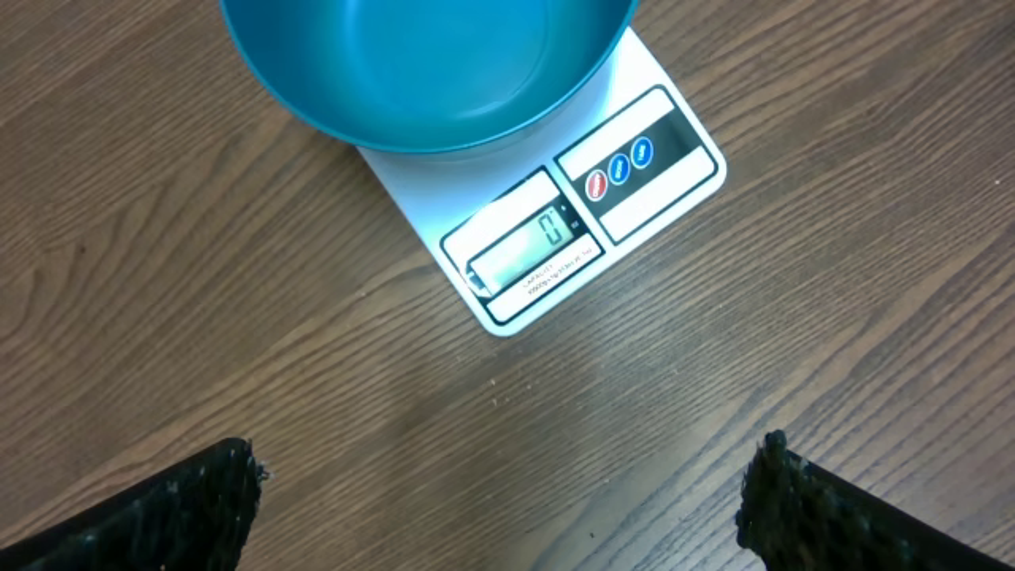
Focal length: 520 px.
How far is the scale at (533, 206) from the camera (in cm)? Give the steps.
True size ≈ 15.1 cm
Opposite edges: (429, 248), (669, 80)
Size in pixels = √((669 - 429)² + (248 - 80)²) = 293 px
Depth = focal length × true size / size in pixels = 520 × 15.1 / 293 = 26.8 cm
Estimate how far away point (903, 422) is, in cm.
26.7
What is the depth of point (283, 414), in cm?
28.8
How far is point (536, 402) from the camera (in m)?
0.280
